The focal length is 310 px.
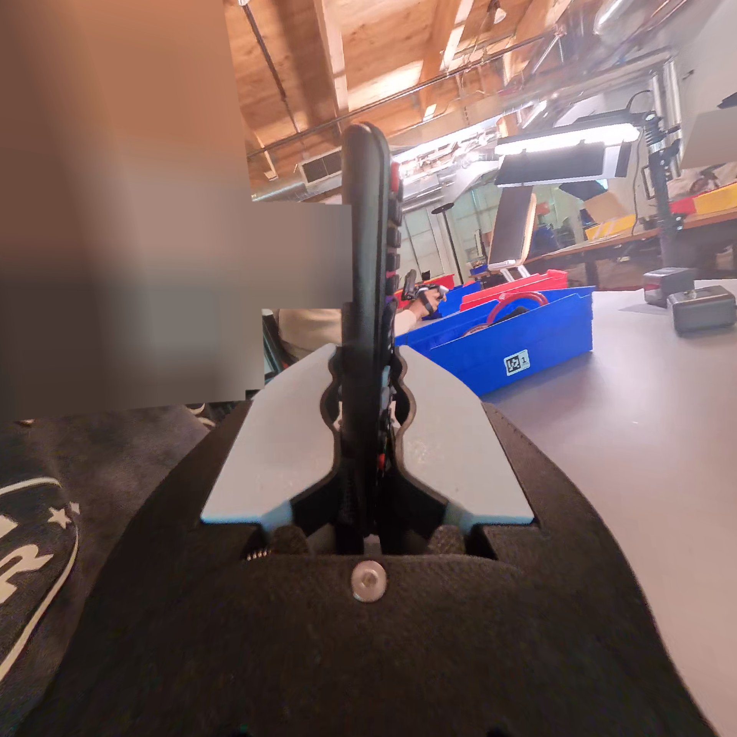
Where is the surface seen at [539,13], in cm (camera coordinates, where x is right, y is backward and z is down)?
(193.9, -350.6, -402.8)

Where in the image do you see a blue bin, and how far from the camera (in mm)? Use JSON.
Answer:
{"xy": [518, 339], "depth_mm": 465}

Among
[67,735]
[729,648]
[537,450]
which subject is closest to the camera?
[67,735]

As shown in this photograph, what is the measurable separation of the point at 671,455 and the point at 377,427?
284 millimetres

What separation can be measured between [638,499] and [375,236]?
276mm

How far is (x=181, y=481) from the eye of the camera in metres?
0.07

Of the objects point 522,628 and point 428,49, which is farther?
point 428,49

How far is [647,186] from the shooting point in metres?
2.77

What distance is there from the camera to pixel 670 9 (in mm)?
3325

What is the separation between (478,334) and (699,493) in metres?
0.28

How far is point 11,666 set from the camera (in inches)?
4.06

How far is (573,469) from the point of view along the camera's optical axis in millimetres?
281

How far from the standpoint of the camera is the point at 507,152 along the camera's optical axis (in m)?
0.79

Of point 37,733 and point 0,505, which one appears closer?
point 37,733

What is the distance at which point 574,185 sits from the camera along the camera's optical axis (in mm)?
2390

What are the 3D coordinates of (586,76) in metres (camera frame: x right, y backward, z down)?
(2.825, -4.003, -3.784)

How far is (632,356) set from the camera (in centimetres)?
44.4

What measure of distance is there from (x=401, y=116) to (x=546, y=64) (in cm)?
200.8
